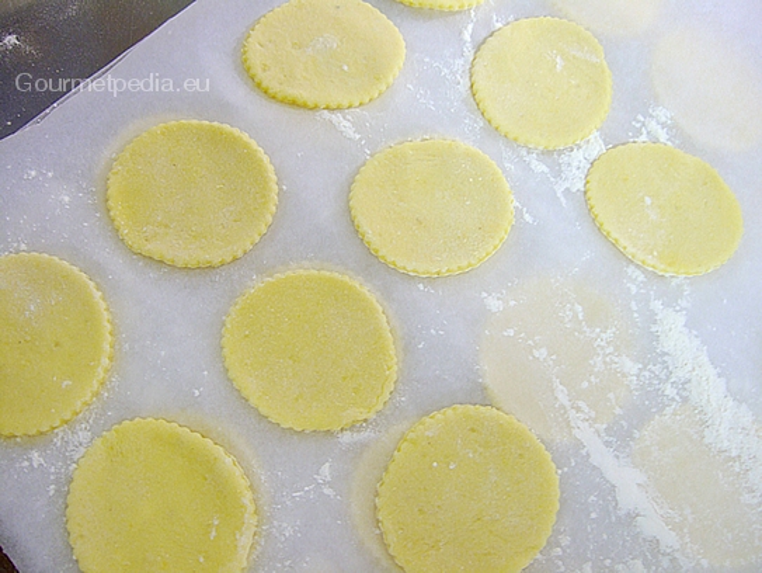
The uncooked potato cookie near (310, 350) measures 2.9 inches across.
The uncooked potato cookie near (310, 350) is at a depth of 18.2 inches.
